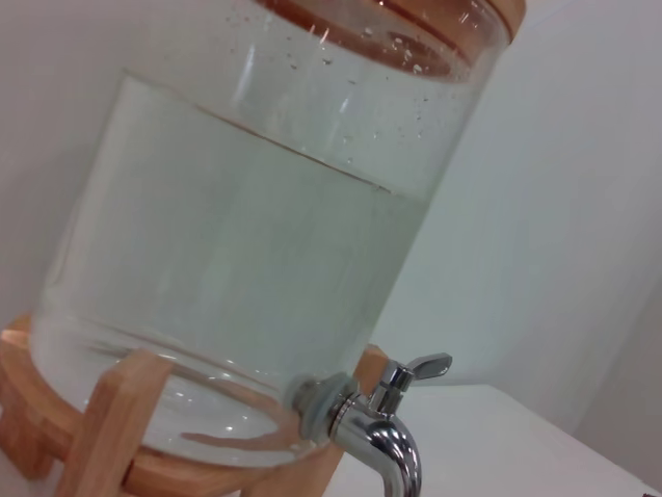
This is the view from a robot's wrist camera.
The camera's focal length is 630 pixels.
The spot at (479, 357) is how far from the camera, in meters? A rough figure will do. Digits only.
0.85
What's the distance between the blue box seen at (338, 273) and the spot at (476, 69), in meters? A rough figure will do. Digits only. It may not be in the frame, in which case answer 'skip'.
skip
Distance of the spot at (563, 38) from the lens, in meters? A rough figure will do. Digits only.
0.67
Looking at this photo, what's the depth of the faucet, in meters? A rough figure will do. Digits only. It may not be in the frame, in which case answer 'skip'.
0.25
